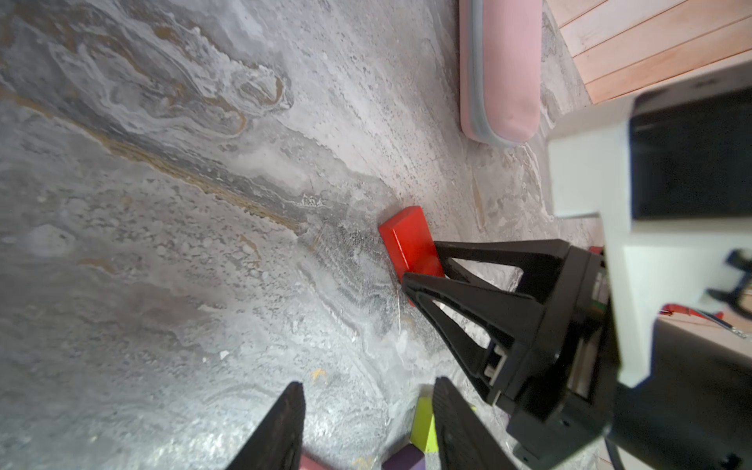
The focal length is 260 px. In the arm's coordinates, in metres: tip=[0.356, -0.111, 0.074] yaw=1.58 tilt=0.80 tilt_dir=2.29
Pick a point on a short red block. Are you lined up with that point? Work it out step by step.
Short red block: pixel (405, 234)
Going straight down, the gripper lands at: (302, 343)
Error right in the picture ≈ 0.062 m
Error up in the picture ≈ 0.055 m
Picture right, in the arm's axes = (cos(yaw), sin(yaw)) = (cos(1.58), sin(1.58)) = (-0.009, 1.000)
Picture up, in the arm's axes = (-sin(yaw), cos(yaw)) = (-1.000, -0.009)
Move = error right × picture right + error up × picture up = 0.062 × (-0.009, 1.000) + 0.055 × (-1.000, -0.009) = (-0.056, 0.062) m
Goal = tip + move = (0.356, -0.111) + (-0.056, 0.062) = (0.300, -0.049) m
Distance to move = √((-0.056)² + 0.062²) = 0.084 m
Lined up (within 0.02 m)? 0.084 ≥ 0.02, so no
